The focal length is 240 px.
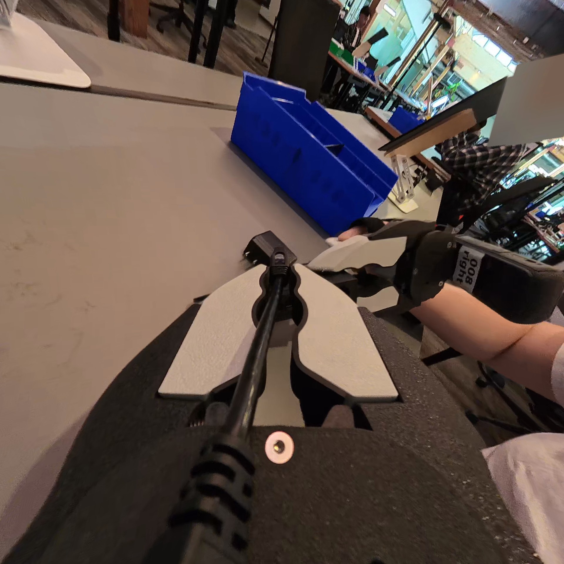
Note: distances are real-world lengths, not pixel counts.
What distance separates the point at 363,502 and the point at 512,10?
271.24 inches

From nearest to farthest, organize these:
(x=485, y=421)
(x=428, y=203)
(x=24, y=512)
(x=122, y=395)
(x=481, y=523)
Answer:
1. (x=481, y=523)
2. (x=122, y=395)
3. (x=24, y=512)
4. (x=428, y=203)
5. (x=485, y=421)

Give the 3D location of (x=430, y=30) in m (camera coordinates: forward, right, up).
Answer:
(4.581, 2.881, 4.877)

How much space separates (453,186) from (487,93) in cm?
156.3

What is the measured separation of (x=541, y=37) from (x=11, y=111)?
686.7 cm

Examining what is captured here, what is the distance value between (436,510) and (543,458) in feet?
1.020

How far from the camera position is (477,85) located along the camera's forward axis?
188.08 inches

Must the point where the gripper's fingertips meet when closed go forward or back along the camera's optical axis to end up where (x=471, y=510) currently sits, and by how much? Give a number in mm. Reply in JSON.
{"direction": "back", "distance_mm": 102}

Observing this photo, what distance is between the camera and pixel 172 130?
36.4cm

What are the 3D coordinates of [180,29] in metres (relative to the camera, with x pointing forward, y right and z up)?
(2.906, -1.243, 3.097)

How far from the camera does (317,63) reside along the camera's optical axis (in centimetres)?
119.5

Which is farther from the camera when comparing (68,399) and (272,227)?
(272,227)

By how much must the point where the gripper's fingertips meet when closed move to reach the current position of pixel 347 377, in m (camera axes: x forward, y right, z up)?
(-0.076, 0.019, -0.036)

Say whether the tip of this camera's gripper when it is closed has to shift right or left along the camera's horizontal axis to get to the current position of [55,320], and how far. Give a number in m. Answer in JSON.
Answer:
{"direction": "left", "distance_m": 0.155}

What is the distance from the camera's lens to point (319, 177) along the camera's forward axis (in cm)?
37.6

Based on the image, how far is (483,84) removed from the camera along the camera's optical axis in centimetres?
473.2

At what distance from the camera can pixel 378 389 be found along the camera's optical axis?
2.57 inches

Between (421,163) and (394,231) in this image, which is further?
(421,163)

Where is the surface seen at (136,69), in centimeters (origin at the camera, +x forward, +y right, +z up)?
(41.4, -25.5, 37.1)

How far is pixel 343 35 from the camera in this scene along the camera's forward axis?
149.30 inches

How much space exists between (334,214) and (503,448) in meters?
0.359

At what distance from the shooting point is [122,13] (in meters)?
2.076

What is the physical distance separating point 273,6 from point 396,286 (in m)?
7.432

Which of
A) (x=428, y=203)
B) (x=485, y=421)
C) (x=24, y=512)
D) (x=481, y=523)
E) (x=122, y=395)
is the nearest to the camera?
(x=481, y=523)

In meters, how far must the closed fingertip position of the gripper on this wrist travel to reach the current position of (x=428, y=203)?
1.225

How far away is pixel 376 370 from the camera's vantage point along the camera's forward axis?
0.232ft
